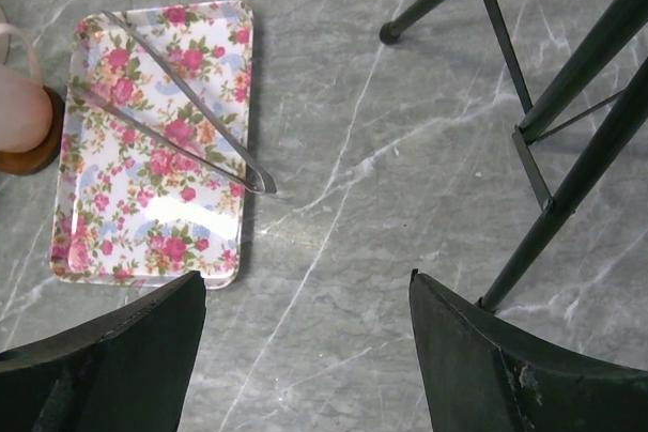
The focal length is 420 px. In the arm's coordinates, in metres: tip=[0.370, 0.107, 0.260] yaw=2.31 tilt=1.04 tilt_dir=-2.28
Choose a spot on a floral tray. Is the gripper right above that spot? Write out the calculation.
Floral tray: pixel (145, 216)
Where the gripper would land: (375, 290)
Gap right in the picture ≈ -0.234 m
Gap up in the picture ≈ 0.077 m
Picture right, in the arm's axes = (cos(yaw), sin(yaw)) = (cos(2.31), sin(2.31)) = (-0.674, 0.739)
Picture up, in the arm's axes = (-sin(yaw), cos(yaw)) = (-0.739, -0.674)
Move = gap right * picture right + gap up * picture up = -0.234 * (-0.674, 0.739) + 0.077 * (-0.739, -0.674) = (0.101, -0.225) m
Target = tip + move = (0.370, 0.107) + (0.101, -0.225) = (0.471, -0.118) m
Distance to move = sqrt(0.101^2 + (-0.225)^2) = 0.247 m
Lined up (within 0.02 m)? 0.247 >= 0.02, so no
